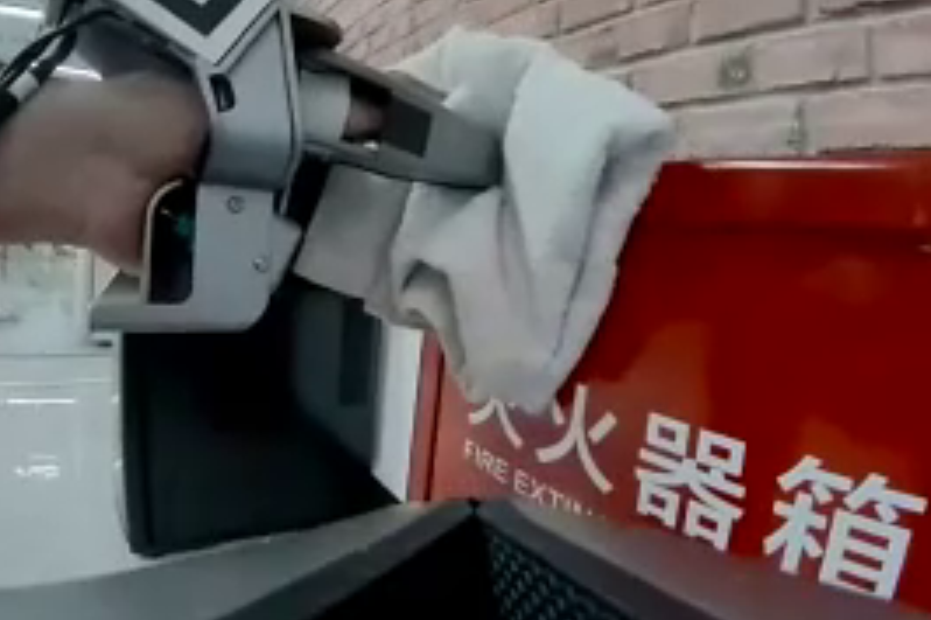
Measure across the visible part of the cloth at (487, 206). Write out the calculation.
Actual size ≈ 13.5 cm
Endpoints: (424, 328), (563, 61)
Size in the image = √((563 - 424)² + (328 - 61)²) = 301 px
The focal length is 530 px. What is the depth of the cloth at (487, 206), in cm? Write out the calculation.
Distance = focal length · actual size / size in the image = 530 · 13.5 / 301 = 23.8 cm
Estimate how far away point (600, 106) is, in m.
0.202
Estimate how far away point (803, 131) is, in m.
0.397
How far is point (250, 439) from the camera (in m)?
0.723
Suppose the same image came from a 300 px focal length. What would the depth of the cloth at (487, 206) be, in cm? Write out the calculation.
Distance = focal length · actual size / size in the image = 300 · 13.5 / 301 = 13.5 cm
